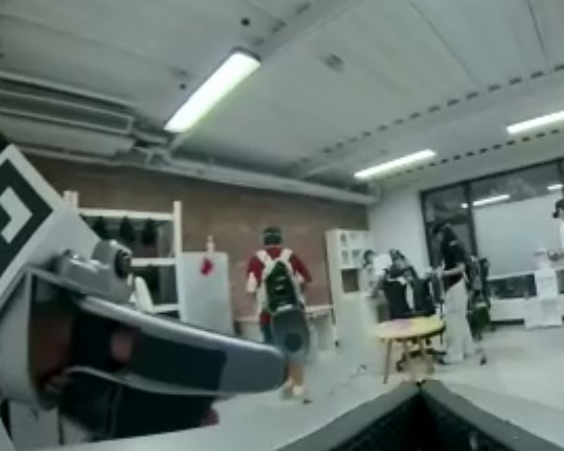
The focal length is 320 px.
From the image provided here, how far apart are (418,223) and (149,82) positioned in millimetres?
4318

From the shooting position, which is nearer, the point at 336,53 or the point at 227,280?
the point at 336,53

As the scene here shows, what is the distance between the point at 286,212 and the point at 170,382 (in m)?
4.770

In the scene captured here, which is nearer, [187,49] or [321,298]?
[187,49]

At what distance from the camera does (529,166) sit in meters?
3.723

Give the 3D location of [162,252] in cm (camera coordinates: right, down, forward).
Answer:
(-120.3, 26.4, 336.3)

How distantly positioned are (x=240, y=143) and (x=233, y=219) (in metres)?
0.981

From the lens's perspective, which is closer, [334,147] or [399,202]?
[334,147]

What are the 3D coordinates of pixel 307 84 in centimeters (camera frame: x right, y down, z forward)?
(17.4, -130.6, 289.6)

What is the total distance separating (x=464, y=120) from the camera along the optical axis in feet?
9.725

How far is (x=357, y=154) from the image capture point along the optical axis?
4.003m

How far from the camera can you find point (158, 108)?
3282 mm

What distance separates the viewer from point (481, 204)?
434.4 centimetres

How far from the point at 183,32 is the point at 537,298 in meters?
5.055

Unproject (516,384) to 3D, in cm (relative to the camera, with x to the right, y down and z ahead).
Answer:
(184.5, 139.9, 197.1)

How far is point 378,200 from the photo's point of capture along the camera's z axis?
563.3 centimetres

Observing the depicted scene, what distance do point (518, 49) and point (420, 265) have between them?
3.848 metres

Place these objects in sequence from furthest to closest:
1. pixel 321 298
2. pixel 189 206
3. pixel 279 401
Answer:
pixel 321 298
pixel 189 206
pixel 279 401

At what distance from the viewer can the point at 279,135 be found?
12.950 ft

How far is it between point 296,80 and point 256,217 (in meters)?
2.193

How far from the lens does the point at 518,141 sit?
377.0 centimetres

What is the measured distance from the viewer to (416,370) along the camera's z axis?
2890 mm

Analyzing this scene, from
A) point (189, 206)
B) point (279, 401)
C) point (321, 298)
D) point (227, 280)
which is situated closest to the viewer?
point (279, 401)
